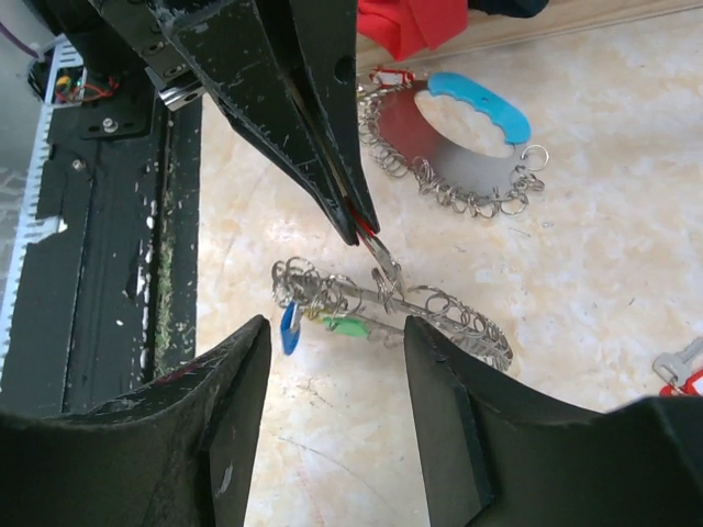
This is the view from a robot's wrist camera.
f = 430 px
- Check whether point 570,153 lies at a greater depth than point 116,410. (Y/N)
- Y.
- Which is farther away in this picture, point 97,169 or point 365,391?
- Point 97,169.
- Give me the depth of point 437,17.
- 365 mm.
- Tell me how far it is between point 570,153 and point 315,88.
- 350 mm.
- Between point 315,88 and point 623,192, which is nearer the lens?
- Point 315,88.
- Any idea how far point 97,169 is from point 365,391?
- 331 mm.
